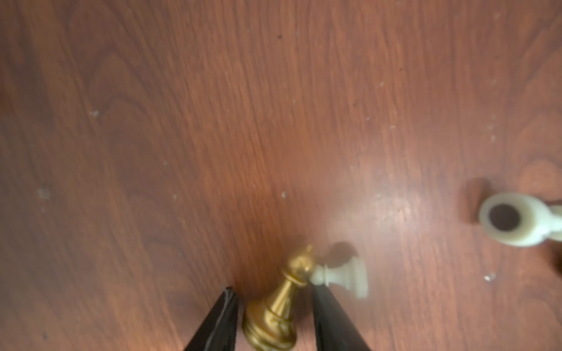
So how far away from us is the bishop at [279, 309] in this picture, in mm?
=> 90mm
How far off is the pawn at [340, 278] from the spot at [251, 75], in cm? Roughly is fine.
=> 10cm
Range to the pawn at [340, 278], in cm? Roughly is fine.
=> 10cm
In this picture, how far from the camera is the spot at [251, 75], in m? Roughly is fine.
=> 0.09m
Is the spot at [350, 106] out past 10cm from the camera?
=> no
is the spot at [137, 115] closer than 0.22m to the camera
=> yes
